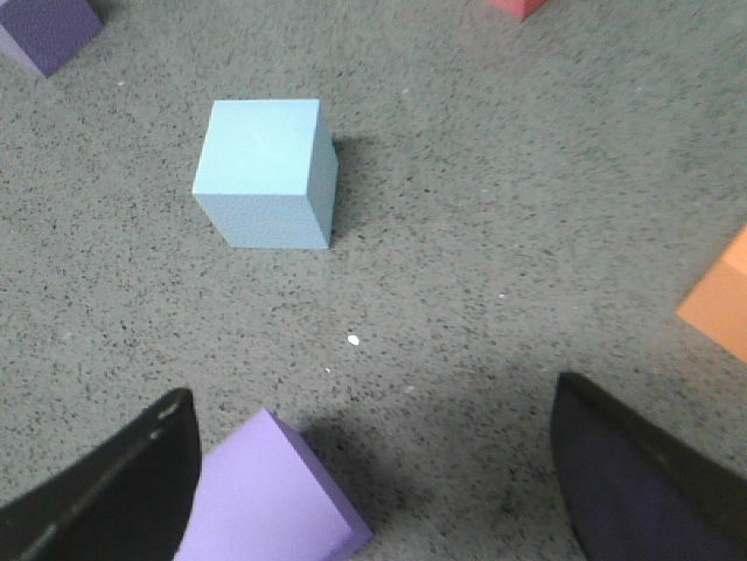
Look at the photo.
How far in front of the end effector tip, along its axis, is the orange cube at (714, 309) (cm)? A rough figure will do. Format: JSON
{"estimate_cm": 15}
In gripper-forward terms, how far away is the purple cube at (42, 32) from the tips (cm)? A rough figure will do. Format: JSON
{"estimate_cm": 34}
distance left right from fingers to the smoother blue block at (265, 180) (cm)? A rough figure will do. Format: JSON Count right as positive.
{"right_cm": -6}
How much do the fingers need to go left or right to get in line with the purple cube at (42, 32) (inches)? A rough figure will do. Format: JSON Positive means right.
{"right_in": -9}
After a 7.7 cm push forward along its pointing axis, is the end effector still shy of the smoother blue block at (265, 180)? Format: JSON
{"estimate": true}
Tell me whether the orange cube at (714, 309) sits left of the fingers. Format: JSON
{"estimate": false}
